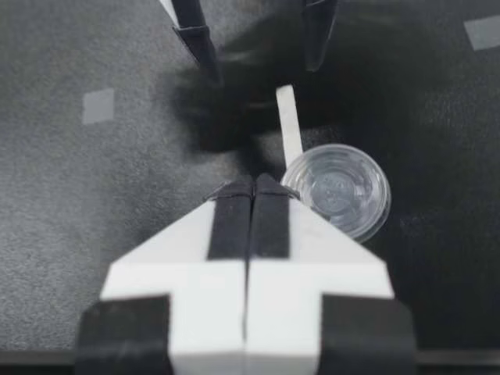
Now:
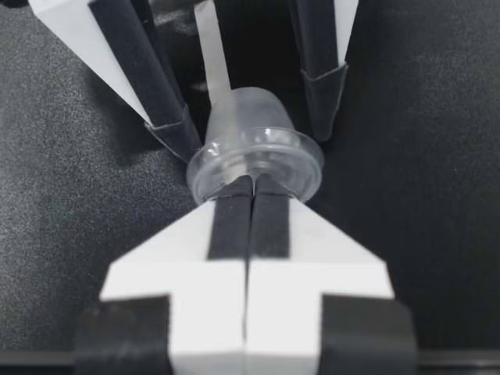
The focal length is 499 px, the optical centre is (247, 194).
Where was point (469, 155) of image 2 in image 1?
[499, 222]
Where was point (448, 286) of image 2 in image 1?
[479, 328]
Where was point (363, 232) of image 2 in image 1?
[409, 279]
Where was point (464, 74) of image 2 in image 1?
[495, 158]
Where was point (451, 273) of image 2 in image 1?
[483, 317]
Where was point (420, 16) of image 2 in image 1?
[460, 109]
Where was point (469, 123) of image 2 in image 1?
[499, 197]
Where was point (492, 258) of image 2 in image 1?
out of view
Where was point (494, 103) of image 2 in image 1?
out of view
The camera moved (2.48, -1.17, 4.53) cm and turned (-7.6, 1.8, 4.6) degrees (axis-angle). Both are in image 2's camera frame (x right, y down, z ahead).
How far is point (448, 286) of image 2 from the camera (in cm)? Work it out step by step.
Match in image 1: (479, 328)
Lens distortion: small
With the camera's turn undone = (479, 328) rotated by (7.6, -1.8, -4.6) degrees = (462, 240)
Parallax in y = 240 - 286 = -46 px
Pixels from centre = 240 - 194 = 46 px
Depth = (focal length * move down - pixels from centre * move ahead) / parallax = (499 * (-1.17) - 46 * 4.53) / (-46) = (-583.83 - 208.38) / (-46) = -792.21 / (-46) = 17.2 cm
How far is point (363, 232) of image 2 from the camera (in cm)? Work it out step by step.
Match in image 1: (409, 279)
Lens distortion: small
With the camera's turn undone = (409, 279) rotated by (7.6, -1.8, -4.6) degrees = (394, 199)
Parallax in y = 199 - 232 = -33 px
Pixels from centre = 199 - 194 = 5 px
Depth = (focal length * move down - pixels from centre * move ahead) / parallax = (499 * (-1.17) - 5 * 4.53) / (-33) = (-583.83 - 22.65) / (-33) = -606.48 / (-33) = 18.4 cm
